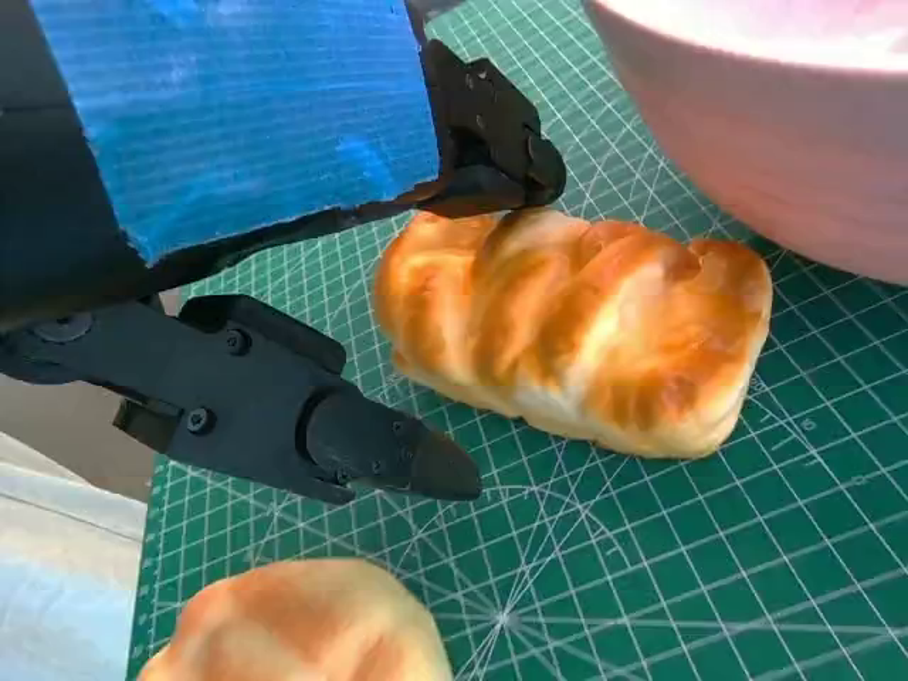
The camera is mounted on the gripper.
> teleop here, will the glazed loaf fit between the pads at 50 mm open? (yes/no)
no
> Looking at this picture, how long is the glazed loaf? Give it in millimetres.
106 mm
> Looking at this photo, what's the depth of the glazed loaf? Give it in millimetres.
138 mm
